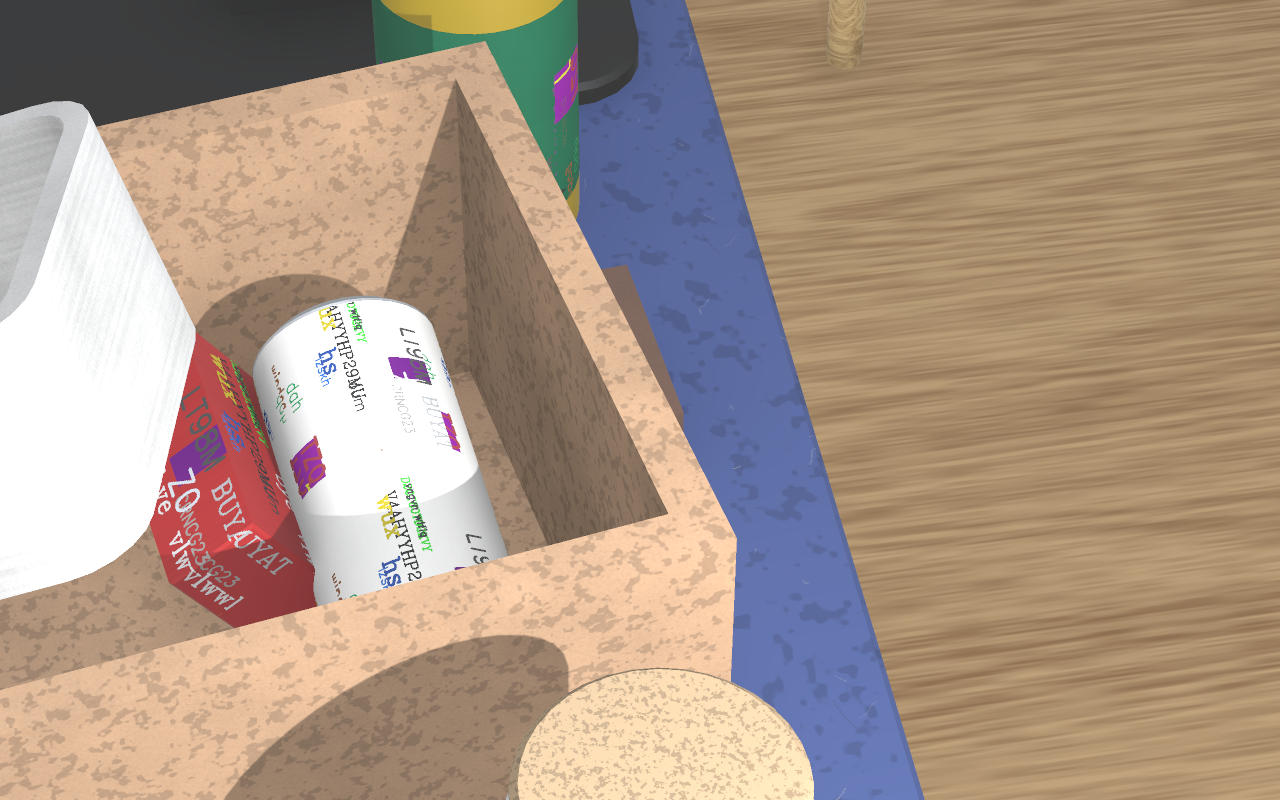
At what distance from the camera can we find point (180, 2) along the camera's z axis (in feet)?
3.444

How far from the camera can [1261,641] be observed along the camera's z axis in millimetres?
1948

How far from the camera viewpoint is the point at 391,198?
0.875 metres

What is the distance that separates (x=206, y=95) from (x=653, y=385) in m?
0.305

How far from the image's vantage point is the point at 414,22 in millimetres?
906

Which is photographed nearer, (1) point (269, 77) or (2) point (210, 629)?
(2) point (210, 629)

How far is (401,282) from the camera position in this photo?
2.951 feet

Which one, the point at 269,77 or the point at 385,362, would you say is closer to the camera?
the point at 385,362

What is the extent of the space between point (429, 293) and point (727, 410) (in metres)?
0.099

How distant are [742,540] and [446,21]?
0.177 m

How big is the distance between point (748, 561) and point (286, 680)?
0.689 feet

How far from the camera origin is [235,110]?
0.842 meters

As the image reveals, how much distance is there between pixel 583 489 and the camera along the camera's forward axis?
82.2cm

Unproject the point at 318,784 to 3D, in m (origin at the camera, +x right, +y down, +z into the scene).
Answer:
(-0.079, 0.094, 0.743)

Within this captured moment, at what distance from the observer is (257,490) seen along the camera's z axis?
80.9 centimetres

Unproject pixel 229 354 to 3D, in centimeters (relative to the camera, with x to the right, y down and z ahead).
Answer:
(-12.1, -1.3, 89.6)

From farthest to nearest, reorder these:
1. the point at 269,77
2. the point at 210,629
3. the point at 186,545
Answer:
the point at 269,77
the point at 210,629
the point at 186,545

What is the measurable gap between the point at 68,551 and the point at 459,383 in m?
0.242

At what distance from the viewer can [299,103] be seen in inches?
33.22

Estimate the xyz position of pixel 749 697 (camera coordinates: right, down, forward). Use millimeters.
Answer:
(24, 65, 660)

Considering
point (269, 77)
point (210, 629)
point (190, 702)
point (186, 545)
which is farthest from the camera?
point (269, 77)

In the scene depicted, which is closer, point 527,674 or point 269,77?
point 527,674

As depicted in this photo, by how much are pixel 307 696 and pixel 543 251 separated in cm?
14.8
